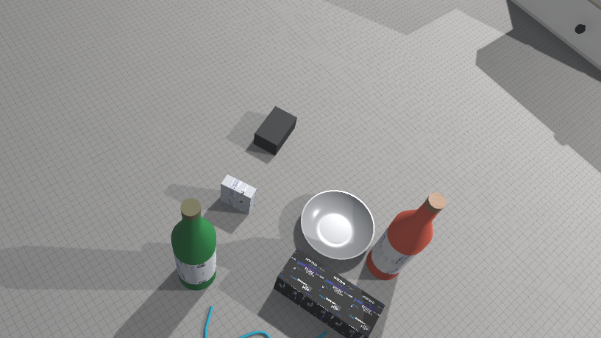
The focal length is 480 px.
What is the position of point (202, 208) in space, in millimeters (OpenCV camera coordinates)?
(-214, 87, 1051)

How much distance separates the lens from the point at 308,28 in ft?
4.55

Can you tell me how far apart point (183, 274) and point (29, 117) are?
1.835ft

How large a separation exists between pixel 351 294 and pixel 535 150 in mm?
690

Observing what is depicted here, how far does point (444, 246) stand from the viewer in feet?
3.58

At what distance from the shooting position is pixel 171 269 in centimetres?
97.2

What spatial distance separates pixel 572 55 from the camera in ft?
4.90

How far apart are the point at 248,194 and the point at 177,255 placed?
229 mm

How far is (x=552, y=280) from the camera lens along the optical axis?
108.8cm

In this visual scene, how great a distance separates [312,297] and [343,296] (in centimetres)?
6.2

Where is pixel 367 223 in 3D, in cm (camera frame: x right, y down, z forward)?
(14.8, 12.1, 107.0)

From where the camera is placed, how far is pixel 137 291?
0.94 metres

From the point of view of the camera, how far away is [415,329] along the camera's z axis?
0.99 meters

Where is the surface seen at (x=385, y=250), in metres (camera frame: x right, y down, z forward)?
(0.165, 0.158, 0.934)

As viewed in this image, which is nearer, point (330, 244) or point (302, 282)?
point (302, 282)

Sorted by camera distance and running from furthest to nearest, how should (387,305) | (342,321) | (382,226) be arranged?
1. (382,226)
2. (387,305)
3. (342,321)

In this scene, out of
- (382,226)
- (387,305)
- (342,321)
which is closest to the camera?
(342,321)

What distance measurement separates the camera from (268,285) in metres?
0.99

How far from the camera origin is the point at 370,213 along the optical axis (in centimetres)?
107.1

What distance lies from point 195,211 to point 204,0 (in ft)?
2.85

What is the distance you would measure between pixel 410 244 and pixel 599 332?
522 mm

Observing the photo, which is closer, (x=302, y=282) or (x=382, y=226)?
(x=302, y=282)

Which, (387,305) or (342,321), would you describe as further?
(387,305)
